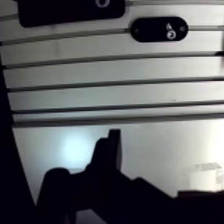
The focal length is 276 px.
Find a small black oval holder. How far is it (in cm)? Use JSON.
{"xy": [157, 29], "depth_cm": 48.0}
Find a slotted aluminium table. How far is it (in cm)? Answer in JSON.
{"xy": [124, 91], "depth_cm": 53.4}
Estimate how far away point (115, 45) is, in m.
0.504
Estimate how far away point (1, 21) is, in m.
0.481
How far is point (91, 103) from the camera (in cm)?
54.3
